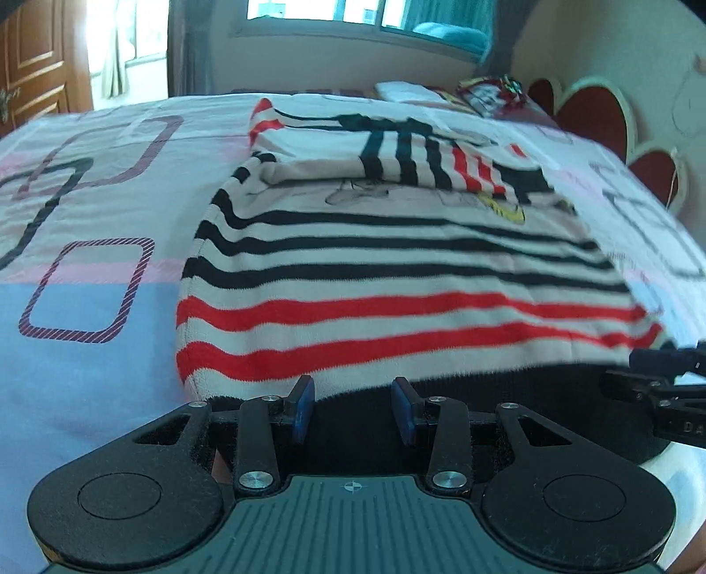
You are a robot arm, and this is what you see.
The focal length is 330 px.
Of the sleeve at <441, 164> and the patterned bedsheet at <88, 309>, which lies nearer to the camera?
The patterned bedsheet
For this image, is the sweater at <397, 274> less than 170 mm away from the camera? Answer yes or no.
No
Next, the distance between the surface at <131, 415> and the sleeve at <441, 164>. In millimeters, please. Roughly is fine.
379 mm
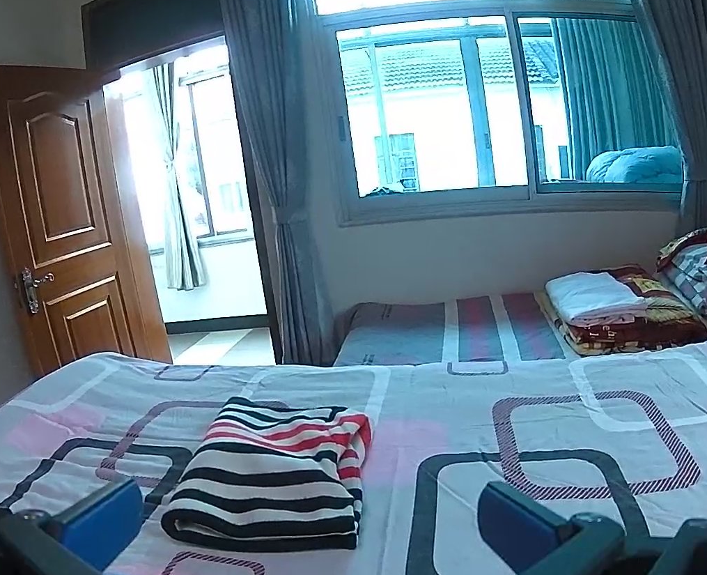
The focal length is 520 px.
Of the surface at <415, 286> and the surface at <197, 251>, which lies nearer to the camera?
The surface at <415, 286>
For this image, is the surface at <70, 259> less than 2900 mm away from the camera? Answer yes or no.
Yes
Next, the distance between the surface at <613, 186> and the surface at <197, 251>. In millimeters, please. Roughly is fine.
3018 mm
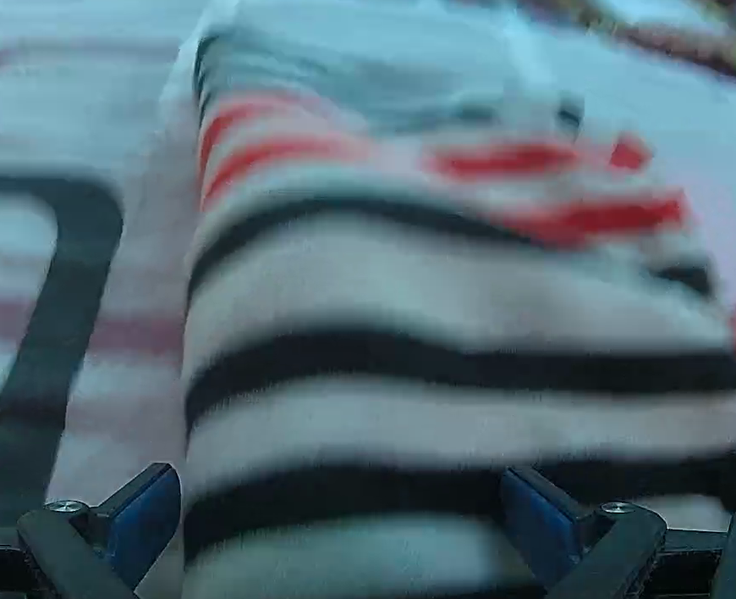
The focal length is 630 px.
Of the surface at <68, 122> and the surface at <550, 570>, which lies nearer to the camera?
The surface at <550, 570>
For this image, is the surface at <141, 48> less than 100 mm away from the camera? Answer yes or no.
No
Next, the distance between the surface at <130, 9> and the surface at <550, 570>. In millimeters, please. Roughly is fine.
342 mm
